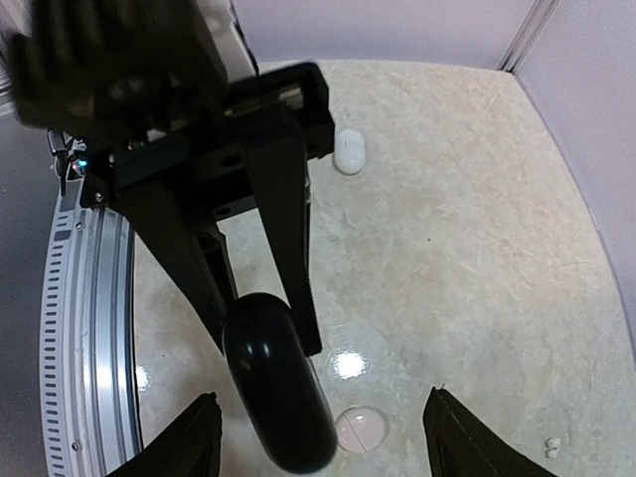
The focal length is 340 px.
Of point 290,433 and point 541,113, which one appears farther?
point 541,113

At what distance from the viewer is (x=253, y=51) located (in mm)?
541

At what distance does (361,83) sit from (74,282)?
1.675ft

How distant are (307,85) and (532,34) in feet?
2.313

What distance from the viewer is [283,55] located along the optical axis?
0.562 meters

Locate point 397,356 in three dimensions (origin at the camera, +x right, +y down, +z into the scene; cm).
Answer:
(8.5, 12.9, 34.8)

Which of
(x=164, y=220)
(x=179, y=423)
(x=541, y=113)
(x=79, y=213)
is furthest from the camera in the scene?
(x=541, y=113)

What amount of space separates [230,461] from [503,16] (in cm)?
84.5

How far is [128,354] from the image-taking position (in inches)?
12.51

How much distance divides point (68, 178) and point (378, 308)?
0.460 m

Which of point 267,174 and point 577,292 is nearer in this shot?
point 267,174

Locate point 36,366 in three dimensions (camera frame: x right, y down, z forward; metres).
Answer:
(-0.344, 0.157, 0.291)

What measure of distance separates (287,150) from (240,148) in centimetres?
1.6

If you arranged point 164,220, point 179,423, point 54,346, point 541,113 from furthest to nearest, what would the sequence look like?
1. point 541,113
2. point 54,346
3. point 164,220
4. point 179,423

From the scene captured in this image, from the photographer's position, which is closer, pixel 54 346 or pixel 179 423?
pixel 179 423

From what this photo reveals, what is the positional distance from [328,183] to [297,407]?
1.171 ft

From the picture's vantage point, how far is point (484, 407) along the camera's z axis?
0.328m

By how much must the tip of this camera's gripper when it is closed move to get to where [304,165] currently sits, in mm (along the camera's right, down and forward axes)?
(-6, -76, 16)

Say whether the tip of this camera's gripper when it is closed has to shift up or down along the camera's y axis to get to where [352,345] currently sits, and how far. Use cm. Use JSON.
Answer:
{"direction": "down", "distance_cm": 6.2}

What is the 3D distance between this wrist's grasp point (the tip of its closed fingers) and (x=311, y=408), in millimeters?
4

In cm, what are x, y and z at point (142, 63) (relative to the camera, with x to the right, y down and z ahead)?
(-2.7, -2.7, 4.2)

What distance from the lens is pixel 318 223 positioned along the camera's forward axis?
1.323 ft

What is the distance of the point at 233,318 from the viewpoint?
0.335 ft

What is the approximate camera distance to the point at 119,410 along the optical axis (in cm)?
29.0

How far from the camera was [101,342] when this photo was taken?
0.318 m

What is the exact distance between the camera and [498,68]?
64.0cm

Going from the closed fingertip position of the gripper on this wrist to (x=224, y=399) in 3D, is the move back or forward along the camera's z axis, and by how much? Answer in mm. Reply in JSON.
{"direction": "forward", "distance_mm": 219}
